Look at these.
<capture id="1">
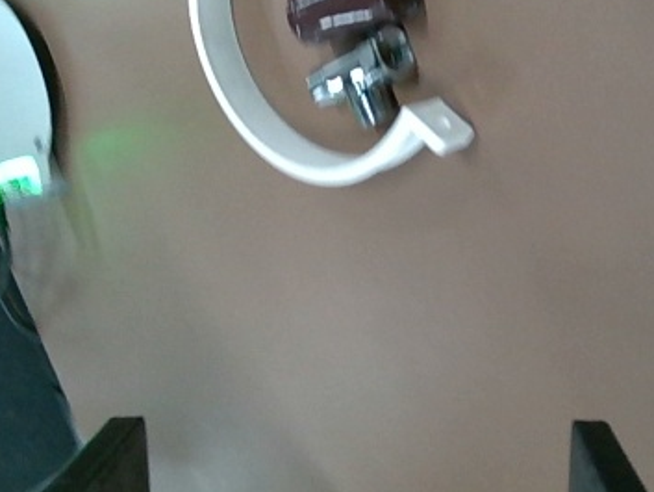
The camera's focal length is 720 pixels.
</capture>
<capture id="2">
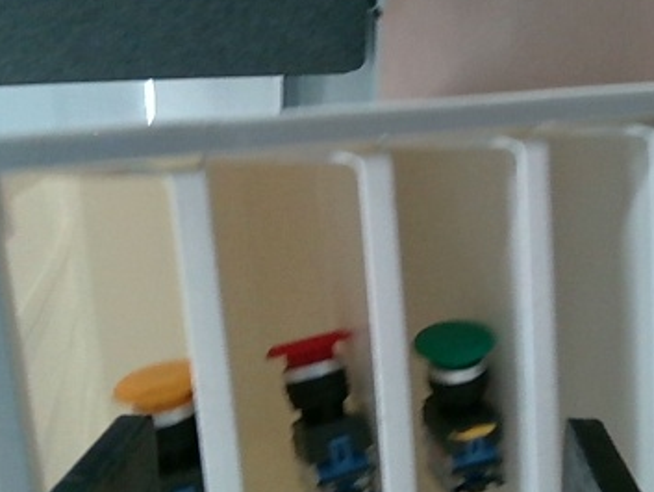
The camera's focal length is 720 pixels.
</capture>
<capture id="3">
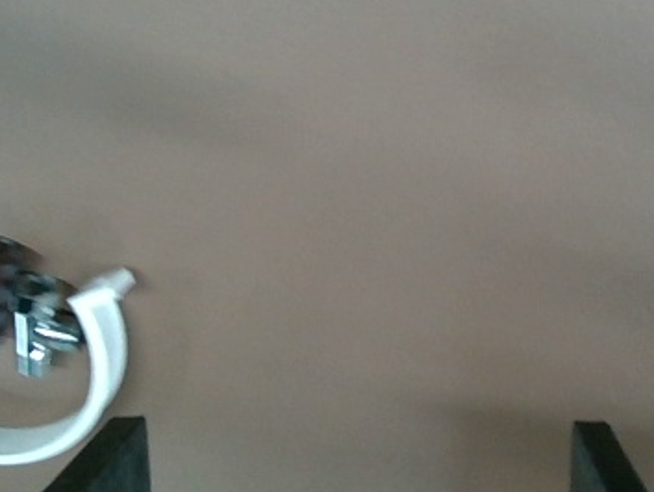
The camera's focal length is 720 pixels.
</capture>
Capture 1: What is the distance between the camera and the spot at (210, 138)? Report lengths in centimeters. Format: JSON {"value_cm": 46.3}
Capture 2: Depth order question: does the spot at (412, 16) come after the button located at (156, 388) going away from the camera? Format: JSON {"value": true}
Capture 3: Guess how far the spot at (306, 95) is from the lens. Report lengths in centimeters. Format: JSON {"value_cm": 36.6}
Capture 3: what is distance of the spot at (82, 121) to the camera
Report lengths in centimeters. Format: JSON {"value_cm": 38.8}
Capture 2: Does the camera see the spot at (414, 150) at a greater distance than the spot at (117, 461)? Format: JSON {"value": true}
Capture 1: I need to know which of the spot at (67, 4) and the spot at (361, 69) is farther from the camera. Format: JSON {"value": "spot at (67, 4)"}
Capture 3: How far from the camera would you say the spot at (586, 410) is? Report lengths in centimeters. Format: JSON {"value_cm": 42.4}
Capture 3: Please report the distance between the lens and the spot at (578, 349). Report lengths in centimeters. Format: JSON {"value_cm": 40.7}
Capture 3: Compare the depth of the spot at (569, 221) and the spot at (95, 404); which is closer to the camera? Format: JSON {"value": "spot at (569, 221)"}
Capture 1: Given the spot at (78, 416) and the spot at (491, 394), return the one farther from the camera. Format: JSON {"value": "spot at (78, 416)"}
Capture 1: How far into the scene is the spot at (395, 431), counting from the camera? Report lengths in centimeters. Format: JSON {"value_cm": 45.1}
